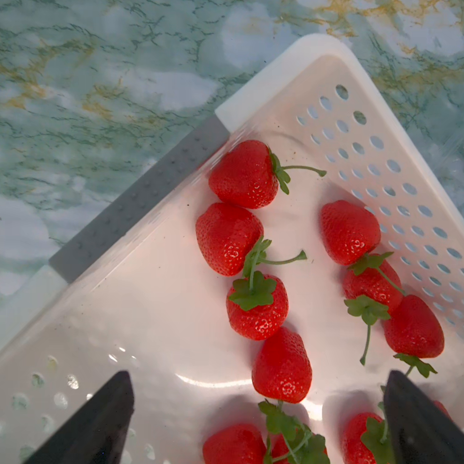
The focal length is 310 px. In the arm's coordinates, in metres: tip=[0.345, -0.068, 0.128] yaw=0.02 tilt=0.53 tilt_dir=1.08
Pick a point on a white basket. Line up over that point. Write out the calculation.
White basket: pixel (139, 317)
Where the gripper would land: (204, 293)
Offset right in the picture ≈ -0.042 m
Offset up in the picture ≈ -0.012 m
Picture right, in the arm's axes = (cos(yaw), sin(yaw)) = (cos(0.02), sin(0.02)) = (1.000, 0.020)
Picture up, in the arm's axes = (-sin(yaw), cos(yaw)) = (-0.020, 1.000)
Move = offset right * picture right + offset up * picture up = -0.042 * (1.000, 0.020) + (-0.012) * (-0.020, 1.000) = (-0.042, -0.013) m
Target = tip + move = (0.345, -0.068) + (-0.042, -0.013) = (0.303, -0.081) m
Length of the move = sqrt((-0.042)^2 + (-0.013)^2) = 0.044 m
Lined up before the move (within 0.02 m)? 0.044 >= 0.02, so no
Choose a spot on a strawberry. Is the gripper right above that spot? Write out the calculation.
Strawberry: pixel (233, 450)
Where the gripper would land: (204, 293)
Offset right in the picture ≈ 0.016 m
Offset up in the picture ≈ -0.093 m
Picture right, in the arm's axes = (cos(yaw), sin(yaw)) = (cos(0.02), sin(0.02)) = (1.000, 0.020)
Picture up, in the arm's axes = (-sin(yaw), cos(yaw)) = (-0.020, 1.000)
Move = offset right * picture right + offset up * picture up = 0.016 * (1.000, 0.020) + (-0.093) * (-0.020, 1.000) = (0.018, -0.093) m
Target = tip + move = (0.345, -0.068) + (0.018, -0.093) = (0.363, -0.161) m
Length of the move = sqrt(0.018^2 + (-0.093)^2) = 0.095 m
Lined up (within 0.02 m)? 0.095 >= 0.02, so no
